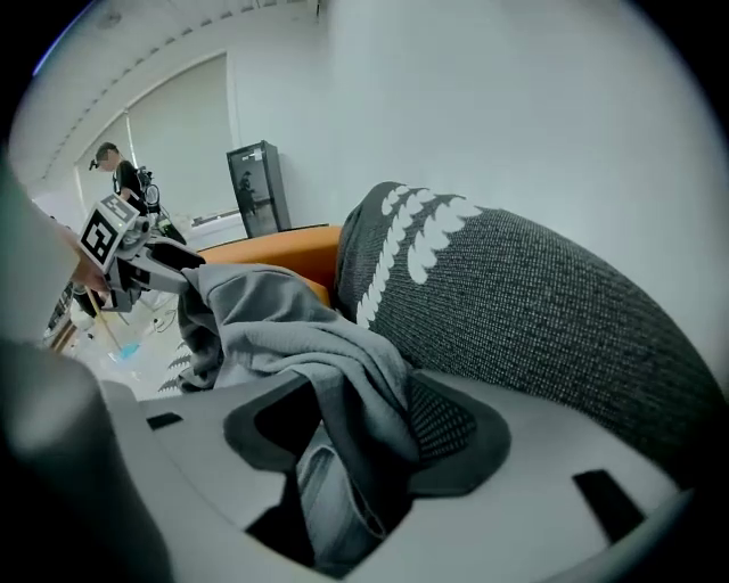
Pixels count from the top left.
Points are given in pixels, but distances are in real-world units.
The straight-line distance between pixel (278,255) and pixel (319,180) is 1.70 m.
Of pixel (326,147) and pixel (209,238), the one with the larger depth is pixel (209,238).
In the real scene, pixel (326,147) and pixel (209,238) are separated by 1.93 m, point to point.
